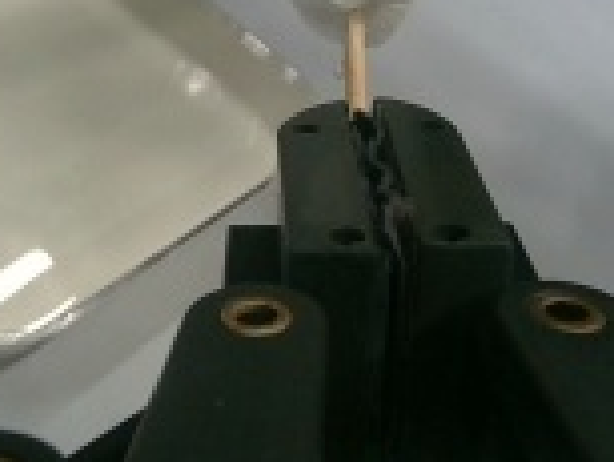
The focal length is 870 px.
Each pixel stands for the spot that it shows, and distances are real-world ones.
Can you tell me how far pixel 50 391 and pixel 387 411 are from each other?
0.125m

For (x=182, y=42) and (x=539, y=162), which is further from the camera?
(x=539, y=162)

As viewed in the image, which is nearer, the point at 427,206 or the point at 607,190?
the point at 427,206

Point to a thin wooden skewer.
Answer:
[351,62]

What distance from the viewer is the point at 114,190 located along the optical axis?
236 millimetres

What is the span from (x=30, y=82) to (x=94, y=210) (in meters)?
0.051

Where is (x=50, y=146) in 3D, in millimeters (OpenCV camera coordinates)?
(-71, -23, 237)

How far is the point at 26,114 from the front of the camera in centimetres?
24.1

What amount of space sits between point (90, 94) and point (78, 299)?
0.247 feet

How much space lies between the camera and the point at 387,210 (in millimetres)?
91

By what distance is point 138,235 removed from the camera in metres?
0.229

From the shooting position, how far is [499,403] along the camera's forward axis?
7.7cm

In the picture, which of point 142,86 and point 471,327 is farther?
point 142,86

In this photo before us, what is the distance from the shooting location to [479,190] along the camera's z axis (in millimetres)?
90

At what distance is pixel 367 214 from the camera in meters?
0.088

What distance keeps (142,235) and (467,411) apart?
0.158 m

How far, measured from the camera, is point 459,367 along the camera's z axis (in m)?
0.083

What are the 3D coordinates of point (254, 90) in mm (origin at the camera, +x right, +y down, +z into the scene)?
(-17, -46, 279)
